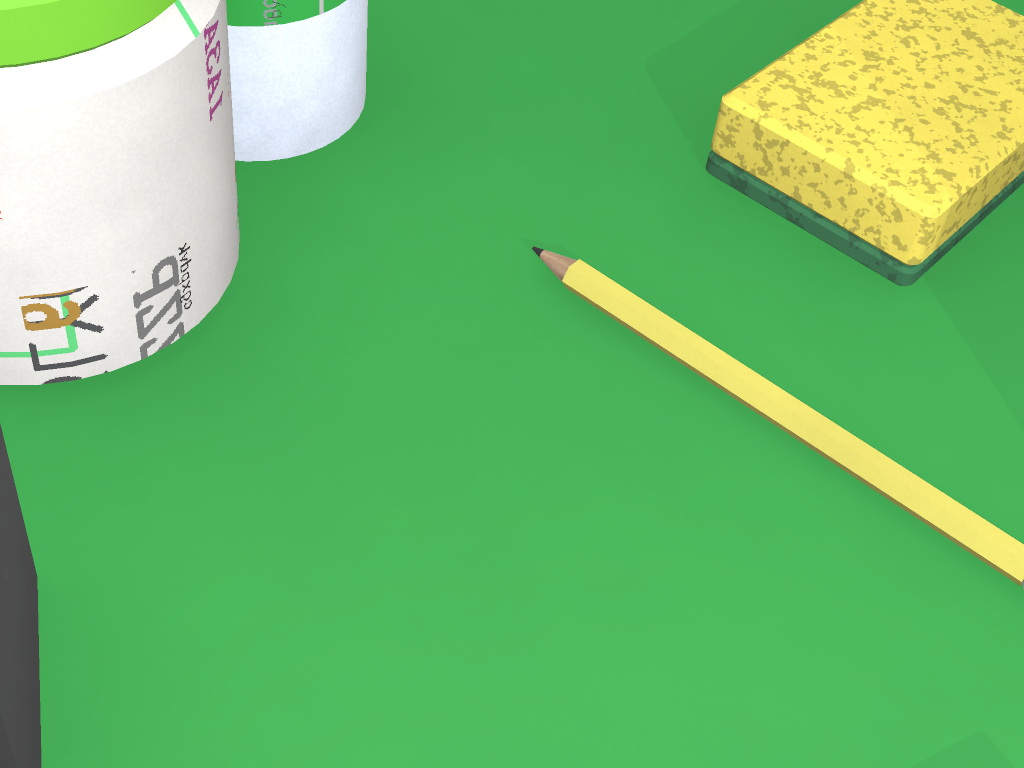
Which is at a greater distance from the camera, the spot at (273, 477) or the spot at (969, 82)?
The spot at (969, 82).

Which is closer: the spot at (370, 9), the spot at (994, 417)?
The spot at (994, 417).

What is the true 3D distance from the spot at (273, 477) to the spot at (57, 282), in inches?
2.3 inches.

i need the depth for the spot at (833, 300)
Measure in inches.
14.2 inches.

